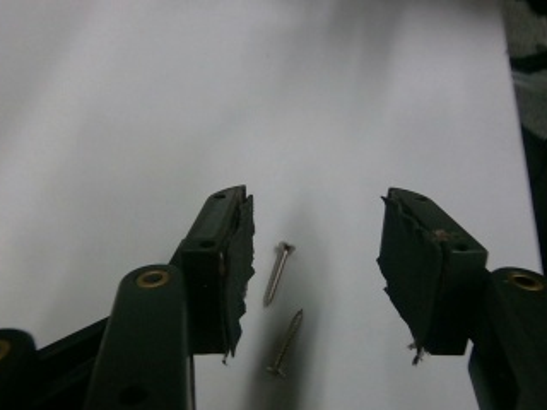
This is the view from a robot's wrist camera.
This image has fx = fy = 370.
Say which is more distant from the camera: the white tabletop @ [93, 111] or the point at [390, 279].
Probably the white tabletop @ [93, 111].

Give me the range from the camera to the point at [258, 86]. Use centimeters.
Somewhere near 19 centimeters.

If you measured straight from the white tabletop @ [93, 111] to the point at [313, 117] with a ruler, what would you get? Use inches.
That's roughly 4 inches.

